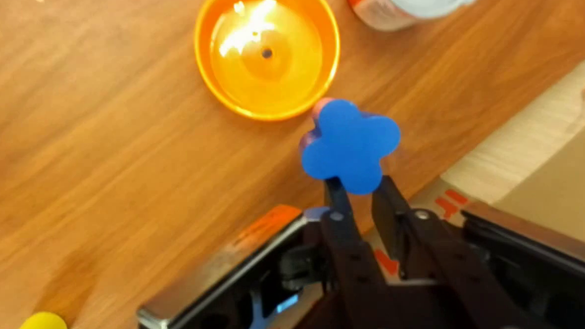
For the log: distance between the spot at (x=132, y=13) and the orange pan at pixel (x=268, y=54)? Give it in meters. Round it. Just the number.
0.09
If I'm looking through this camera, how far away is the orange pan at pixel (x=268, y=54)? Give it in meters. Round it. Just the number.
0.25
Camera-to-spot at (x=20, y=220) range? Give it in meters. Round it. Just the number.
0.25
